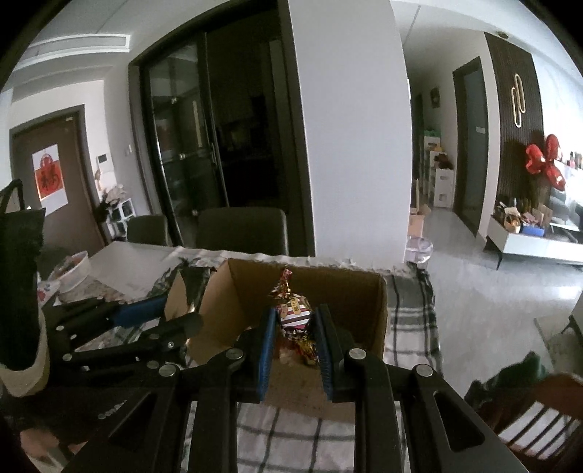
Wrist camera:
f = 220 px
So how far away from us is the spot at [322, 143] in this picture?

44.7 inches.

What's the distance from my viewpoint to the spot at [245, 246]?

28.2 inches.

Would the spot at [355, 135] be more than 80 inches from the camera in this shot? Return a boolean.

False

